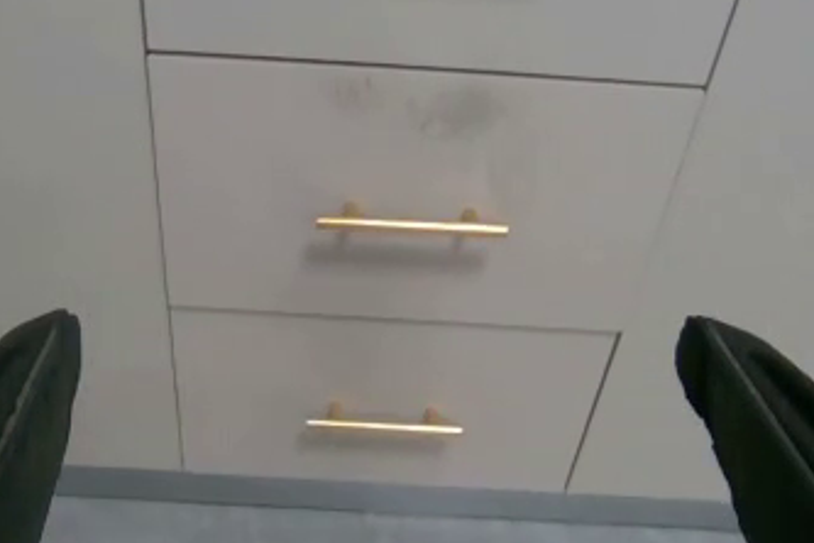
Input: The length of the bottom drawer is what?
A. 0.098m
B. 0.405m
C. 0.199m
D. 0.048m
Output: B
Input: Tell me how far into the scene the bottom drawer sits, measured from the camera.
A. 0.763m
B. 0.237m
C. 0.425m
Output: A
